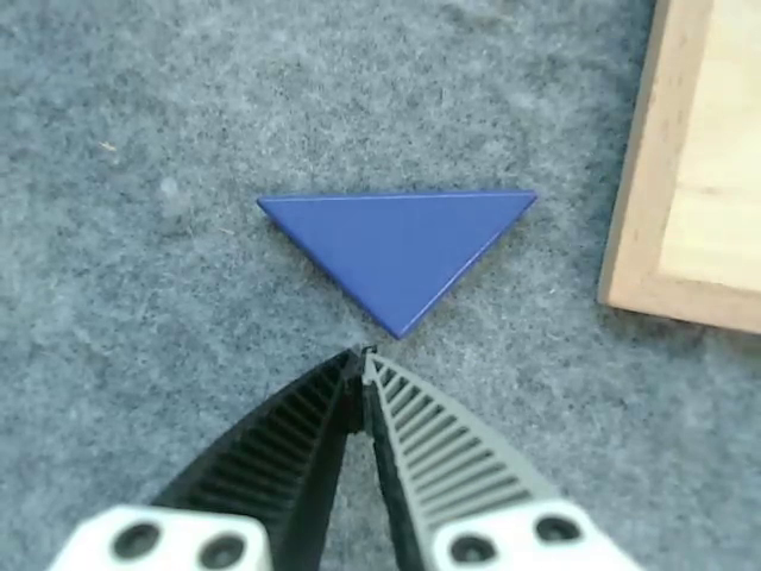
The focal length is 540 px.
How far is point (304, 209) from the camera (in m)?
0.117
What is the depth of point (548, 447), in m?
0.124
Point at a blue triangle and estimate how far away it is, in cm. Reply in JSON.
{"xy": [398, 244], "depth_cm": 11.4}
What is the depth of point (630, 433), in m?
0.123
